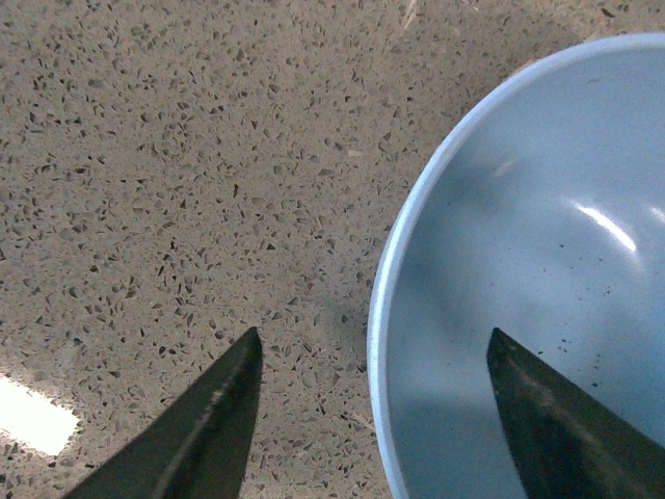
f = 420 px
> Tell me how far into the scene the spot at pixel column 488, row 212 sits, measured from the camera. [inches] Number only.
5.1
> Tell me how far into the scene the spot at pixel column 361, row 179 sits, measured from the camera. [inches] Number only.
5.2
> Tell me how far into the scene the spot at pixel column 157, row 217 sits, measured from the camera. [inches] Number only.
4.8
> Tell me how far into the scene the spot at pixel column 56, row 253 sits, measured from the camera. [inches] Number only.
4.6
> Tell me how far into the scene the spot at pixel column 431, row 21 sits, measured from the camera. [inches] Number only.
5.5
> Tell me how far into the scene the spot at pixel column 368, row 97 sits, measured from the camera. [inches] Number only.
5.3
